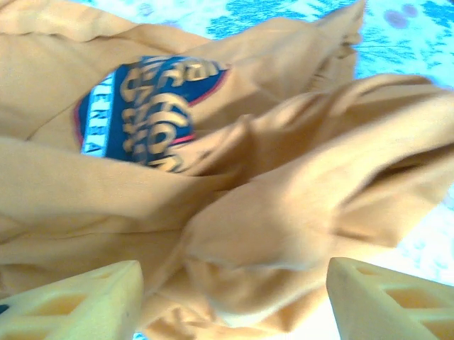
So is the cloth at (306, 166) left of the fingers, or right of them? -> right
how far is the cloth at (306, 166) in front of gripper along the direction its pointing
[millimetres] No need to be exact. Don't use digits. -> twenty-nine millimetres
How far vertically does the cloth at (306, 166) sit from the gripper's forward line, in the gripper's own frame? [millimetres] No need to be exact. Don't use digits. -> up by twenty-six millimetres
